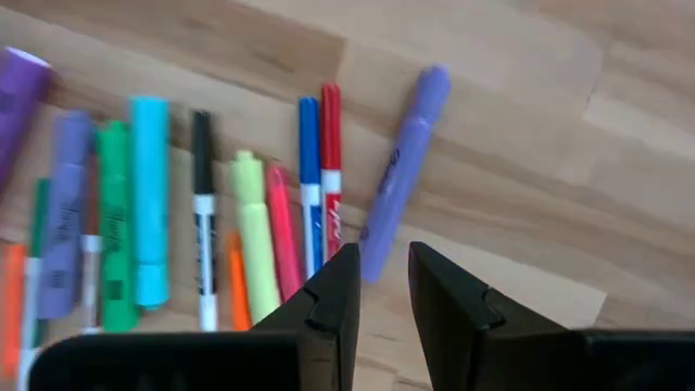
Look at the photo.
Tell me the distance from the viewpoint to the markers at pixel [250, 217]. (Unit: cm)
Around 19.7 centimeters.
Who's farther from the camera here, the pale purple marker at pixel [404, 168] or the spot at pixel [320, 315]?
The pale purple marker at pixel [404, 168].
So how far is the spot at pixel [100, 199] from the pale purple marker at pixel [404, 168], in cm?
Around 17.8 centimeters.
